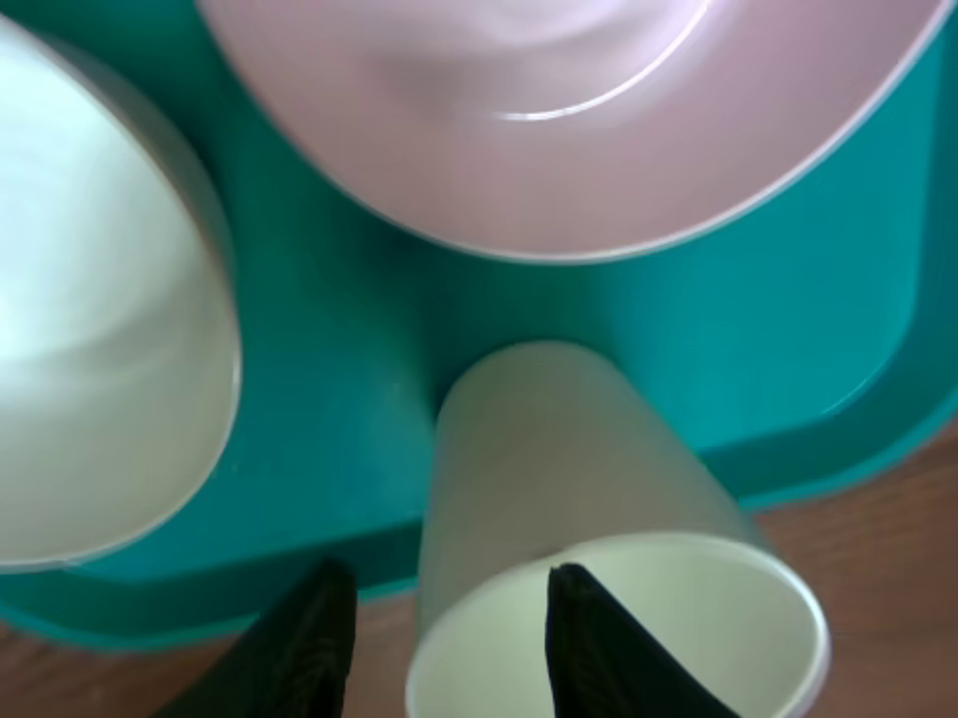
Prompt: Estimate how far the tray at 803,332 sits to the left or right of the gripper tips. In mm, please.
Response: The side offset from the fingertips to the tray at 803,332 works out to 98 mm to the right.

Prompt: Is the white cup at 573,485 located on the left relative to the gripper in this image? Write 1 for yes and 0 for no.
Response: 0

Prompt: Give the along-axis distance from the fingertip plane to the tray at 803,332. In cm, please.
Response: The forward distance from the fingertips along the tool axis to the tray at 803,332 is 9.5 cm.

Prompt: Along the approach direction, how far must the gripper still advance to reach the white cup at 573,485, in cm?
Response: Depth-wise, along the approach, the white cup at 573,485 lies in front of the fingers by 2.0 cm.

